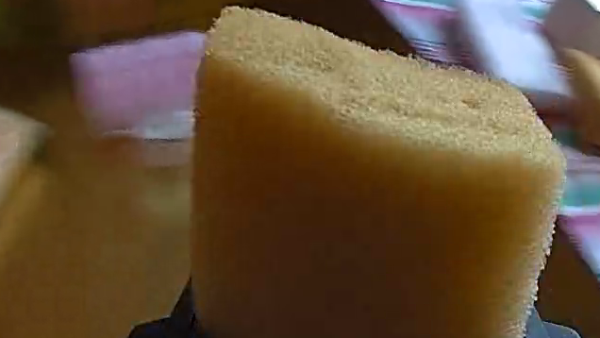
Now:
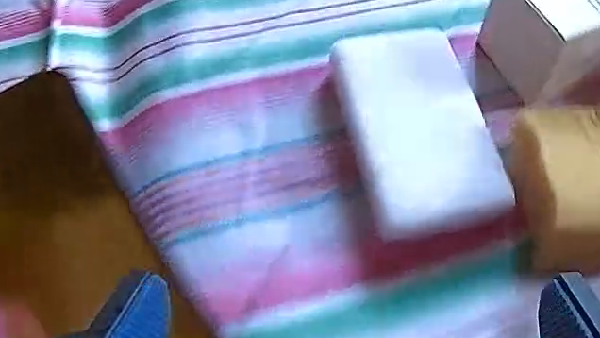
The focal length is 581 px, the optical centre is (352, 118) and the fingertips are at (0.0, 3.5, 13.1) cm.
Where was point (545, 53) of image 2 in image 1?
[587, 25]
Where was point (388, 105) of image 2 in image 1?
[491, 29]
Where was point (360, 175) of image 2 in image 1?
[473, 66]
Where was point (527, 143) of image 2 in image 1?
[578, 64]
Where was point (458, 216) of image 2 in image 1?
[538, 94]
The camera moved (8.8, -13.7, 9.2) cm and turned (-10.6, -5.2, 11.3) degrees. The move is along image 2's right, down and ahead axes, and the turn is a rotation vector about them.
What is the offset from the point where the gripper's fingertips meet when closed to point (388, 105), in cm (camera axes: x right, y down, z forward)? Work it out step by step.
Same point in image 1: (491, 29)
Lens distortion: small
Corrected for the turn = (491, 29) rotated by (10.6, 5.2, -11.3) degrees = (524, -123)
Disparity in y = -123 - 105 = -228 px
Pixels from centre = -123 - 118 = -241 px
Depth = (focal length × move down - pixels from centre × move ahead) / disparity = (581 × (-13.7) - (-241) × 9.2) / (-228) = (-7959.7 - (-2217.2)) / (-228) = -5742.5 / (-228) = 25.2 cm
Right of the camera = (x - centre x) × depth / focal length = (388 - 352) × 25.2 / 581 = 1.6 cm
Down from the camera = (y - centre y) × depth / focal length = (105 - 118) × 25.2 / 581 = -0.6 cm
Offset = (right, down, depth) - fingertips = (1.6, -0.6, 25.2) - (0.0, 3.5, 13.1) = (1.6, -4.1, 12.1) cm
Between the fingers? no
